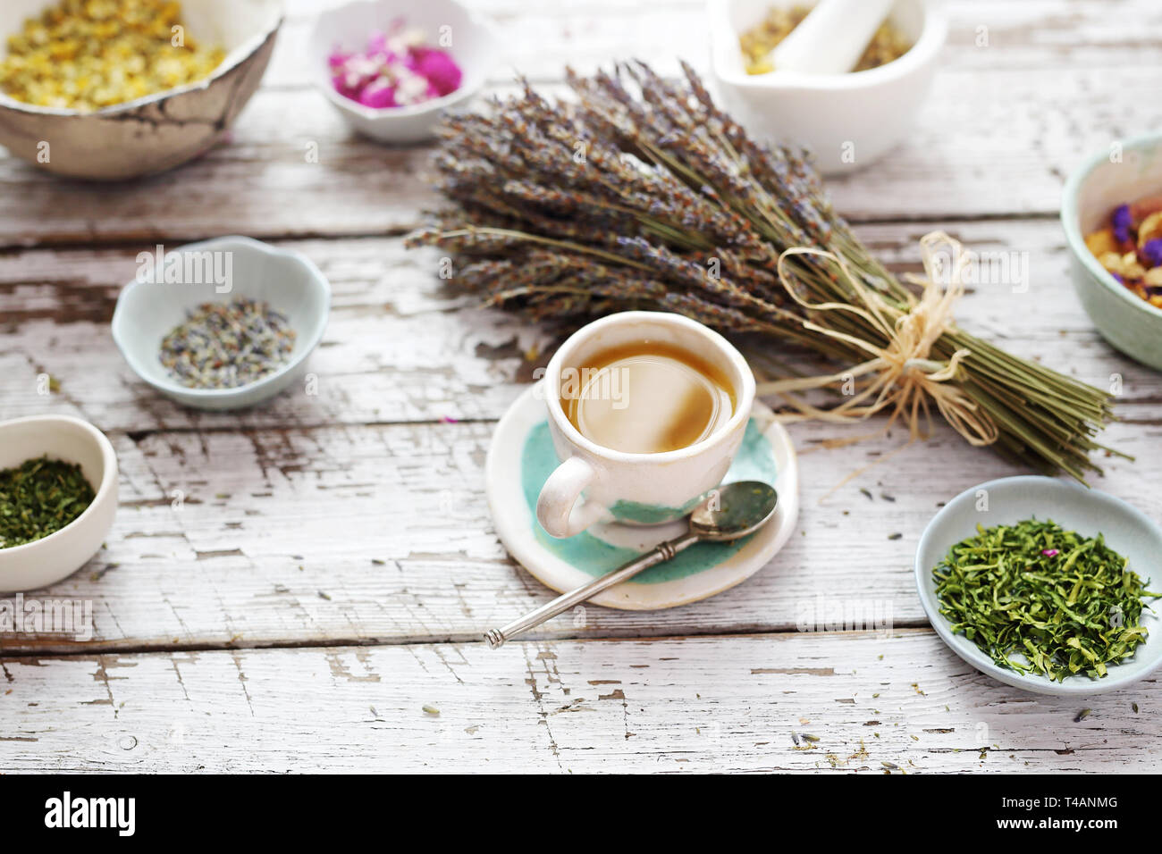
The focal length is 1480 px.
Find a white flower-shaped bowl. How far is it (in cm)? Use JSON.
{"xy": [220, 286], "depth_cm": 69.8}
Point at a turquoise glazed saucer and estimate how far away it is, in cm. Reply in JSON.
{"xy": [627, 541], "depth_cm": 61.0}
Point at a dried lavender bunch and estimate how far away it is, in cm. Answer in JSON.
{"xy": [698, 243], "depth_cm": 65.8}
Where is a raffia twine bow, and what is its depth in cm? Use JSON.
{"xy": [899, 352], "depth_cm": 64.5}
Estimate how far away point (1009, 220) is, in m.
0.734
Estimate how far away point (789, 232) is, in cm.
65.3
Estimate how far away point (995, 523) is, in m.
0.612
